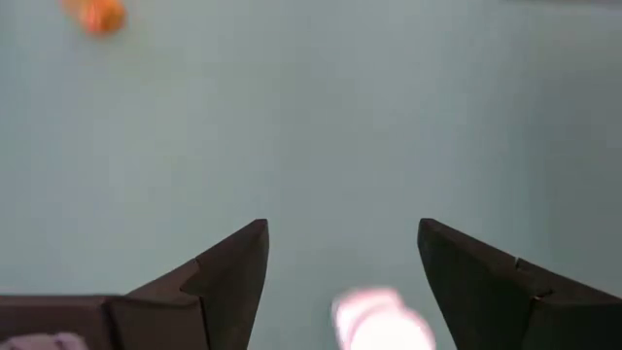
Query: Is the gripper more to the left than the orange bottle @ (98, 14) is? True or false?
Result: false
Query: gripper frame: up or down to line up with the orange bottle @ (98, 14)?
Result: up
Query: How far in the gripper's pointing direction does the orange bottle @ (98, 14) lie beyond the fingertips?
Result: 0.203 m
